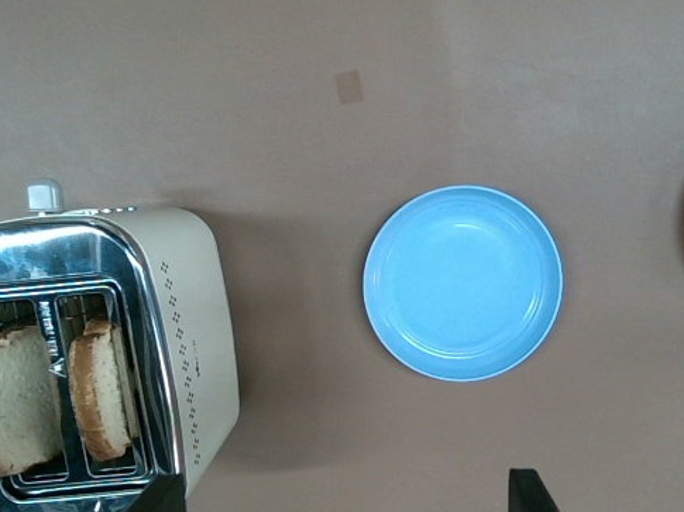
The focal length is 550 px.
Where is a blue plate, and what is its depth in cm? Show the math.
Position in the image: (463, 270)
Edge pixels: (363, 284), (562, 284)
Span in pixels = 562 - 363 = 199 px
Physical span: about 20.1 cm
Distance from the camera = focal length * physical span / span in pixels = 550 * 20.1 / 199 = 55.6 cm
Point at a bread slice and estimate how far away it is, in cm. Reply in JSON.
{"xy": [0, 382], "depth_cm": 37.6}
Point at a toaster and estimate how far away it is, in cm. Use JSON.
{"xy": [52, 270], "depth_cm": 38.0}
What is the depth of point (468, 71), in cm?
53.6
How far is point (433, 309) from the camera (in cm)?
56.6
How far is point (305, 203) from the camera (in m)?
0.556
